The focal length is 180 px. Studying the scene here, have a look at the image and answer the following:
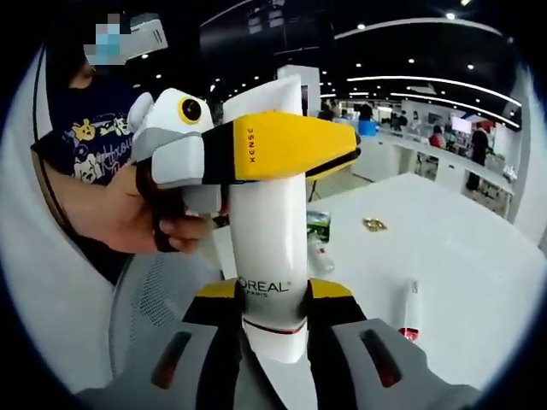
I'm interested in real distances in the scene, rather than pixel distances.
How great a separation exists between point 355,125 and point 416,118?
319.6 cm

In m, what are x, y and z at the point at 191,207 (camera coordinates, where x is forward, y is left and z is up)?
(0.112, 0.055, -0.004)

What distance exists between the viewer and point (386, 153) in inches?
91.79

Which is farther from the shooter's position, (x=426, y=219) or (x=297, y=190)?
(x=426, y=219)

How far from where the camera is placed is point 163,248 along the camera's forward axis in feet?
0.485

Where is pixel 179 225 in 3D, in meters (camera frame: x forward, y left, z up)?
(0.137, 0.081, -0.019)

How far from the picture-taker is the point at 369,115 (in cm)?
431.2

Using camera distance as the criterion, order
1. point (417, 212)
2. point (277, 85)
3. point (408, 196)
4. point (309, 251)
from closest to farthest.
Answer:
point (277, 85) → point (309, 251) → point (417, 212) → point (408, 196)

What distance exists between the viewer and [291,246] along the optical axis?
3.48 inches

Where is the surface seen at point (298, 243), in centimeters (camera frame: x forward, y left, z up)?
(9.1, -1.2, -2.1)

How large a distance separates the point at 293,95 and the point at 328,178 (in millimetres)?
3048

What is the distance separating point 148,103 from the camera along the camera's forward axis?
12.5 cm

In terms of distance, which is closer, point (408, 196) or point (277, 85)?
point (277, 85)

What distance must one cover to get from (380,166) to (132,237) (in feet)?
10.026

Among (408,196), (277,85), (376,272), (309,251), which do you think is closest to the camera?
(277,85)

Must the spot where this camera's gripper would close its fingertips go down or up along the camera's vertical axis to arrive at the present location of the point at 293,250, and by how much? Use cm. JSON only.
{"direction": "up", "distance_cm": 3.1}

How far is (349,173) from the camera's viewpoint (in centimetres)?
313.6

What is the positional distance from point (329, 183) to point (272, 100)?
282.9 centimetres

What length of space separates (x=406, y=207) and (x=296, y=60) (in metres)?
4.868

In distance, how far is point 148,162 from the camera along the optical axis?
3.98 inches

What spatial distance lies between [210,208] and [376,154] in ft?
9.897

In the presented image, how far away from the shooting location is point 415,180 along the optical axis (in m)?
0.803

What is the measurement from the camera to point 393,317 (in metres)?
0.225

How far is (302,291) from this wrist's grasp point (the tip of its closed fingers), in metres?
0.034

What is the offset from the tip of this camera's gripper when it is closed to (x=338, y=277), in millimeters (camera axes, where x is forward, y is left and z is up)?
(211, -120, -101)

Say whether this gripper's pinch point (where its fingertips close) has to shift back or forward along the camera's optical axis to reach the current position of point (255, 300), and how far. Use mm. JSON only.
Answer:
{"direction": "back", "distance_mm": 36}

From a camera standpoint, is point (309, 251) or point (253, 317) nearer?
point (253, 317)
